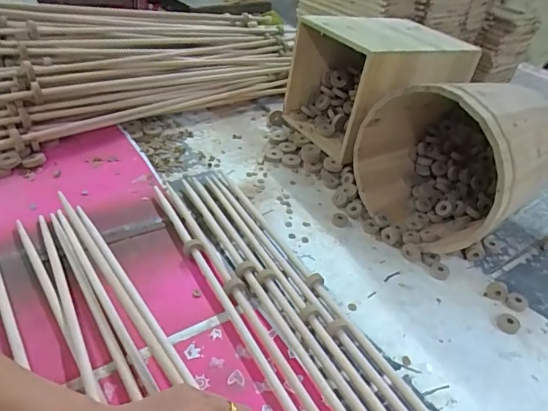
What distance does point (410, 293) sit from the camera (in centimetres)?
55.4

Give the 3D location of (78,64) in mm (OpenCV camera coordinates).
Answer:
(-347, -250, 767)

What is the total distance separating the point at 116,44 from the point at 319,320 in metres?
0.661

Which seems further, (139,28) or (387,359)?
(139,28)

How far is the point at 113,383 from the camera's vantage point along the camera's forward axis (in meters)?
0.424

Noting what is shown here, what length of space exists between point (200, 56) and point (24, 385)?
29.54 inches

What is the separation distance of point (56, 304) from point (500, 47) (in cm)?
160.9

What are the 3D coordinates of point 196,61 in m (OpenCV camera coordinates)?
(-0.164, -0.303, 0.905)

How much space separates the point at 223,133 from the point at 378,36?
0.348 m

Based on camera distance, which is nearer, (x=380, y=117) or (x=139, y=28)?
(x=380, y=117)

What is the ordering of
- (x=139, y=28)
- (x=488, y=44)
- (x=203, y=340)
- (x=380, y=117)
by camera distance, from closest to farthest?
(x=203, y=340) → (x=380, y=117) → (x=139, y=28) → (x=488, y=44)

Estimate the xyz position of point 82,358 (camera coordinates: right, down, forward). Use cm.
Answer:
(-19.6, 15.7, 44.0)

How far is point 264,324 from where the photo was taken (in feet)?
1.621

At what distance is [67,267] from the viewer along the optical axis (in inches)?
20.85

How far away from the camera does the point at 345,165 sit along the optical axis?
2.421 feet

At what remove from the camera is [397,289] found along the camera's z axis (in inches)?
21.98

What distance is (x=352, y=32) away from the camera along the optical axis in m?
0.779

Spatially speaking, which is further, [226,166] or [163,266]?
[226,166]

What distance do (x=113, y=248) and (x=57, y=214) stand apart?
96 millimetres

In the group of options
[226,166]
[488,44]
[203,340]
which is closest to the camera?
[203,340]

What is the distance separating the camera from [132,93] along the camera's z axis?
80.4 centimetres

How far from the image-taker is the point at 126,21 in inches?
34.21

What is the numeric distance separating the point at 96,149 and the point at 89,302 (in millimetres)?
348
